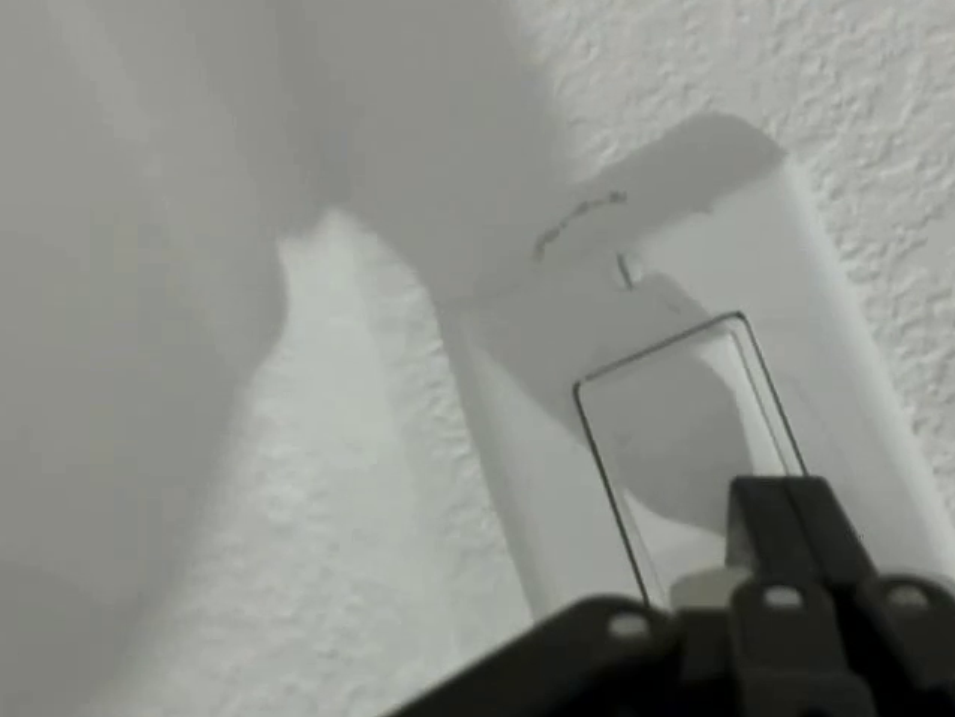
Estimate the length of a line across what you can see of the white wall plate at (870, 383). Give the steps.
True span ≈ 7.5 cm
Edges: (494, 503), (873, 341)
Apparent span = √((873 − 494)² + (503 − 341)²) = 412 px
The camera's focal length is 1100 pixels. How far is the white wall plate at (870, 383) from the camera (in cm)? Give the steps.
Distance from the camera = focal length × true span / apparent span = 1100 × 7.5 / 412 = 20.0 cm
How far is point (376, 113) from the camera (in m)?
0.225
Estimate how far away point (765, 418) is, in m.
0.191
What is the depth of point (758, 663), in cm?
11.0
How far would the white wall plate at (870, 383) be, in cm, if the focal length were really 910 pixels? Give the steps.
Distance from the camera = focal length × true span / apparent span = 910 × 7.5 / 412 = 16.6 cm
